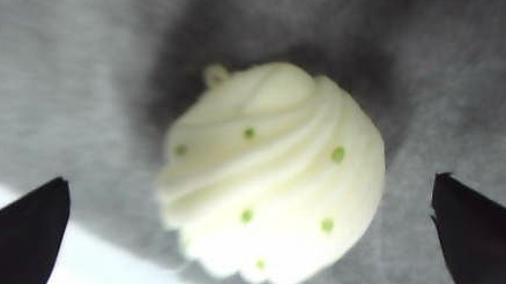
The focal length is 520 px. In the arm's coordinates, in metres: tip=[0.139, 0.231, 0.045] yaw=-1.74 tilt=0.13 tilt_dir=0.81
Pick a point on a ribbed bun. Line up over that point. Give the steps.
Ribbed bun: pixel (270, 172)
Spot straight below the gripper: (254, 193)
Offset right in the image ≈ 0.004 m
Offset up in the image ≈ 0.007 m
Image right, in the arm's axes = (cos(yaw), sin(yaw)) = (cos(-1.74), sin(-1.74)) = (-0.168, -0.986)
Image up, in the arm's axes = (-sin(yaw), cos(yaw)) = (0.986, -0.168)
Move = offset right · image right + offset up · image up = 0.004 · (-0.168, -0.986) + 0.007 · (0.986, -0.168) = (0.006, -0.005) m
Target = tip + move = (0.139, 0.231) + (0.006, -0.005) = (0.145, 0.226) m
Distance to move = √(0.006² + (-0.005)²) = 0.008 m
Lined up before moving (within 0.02 m)? 0.008 < 0.02, so yes
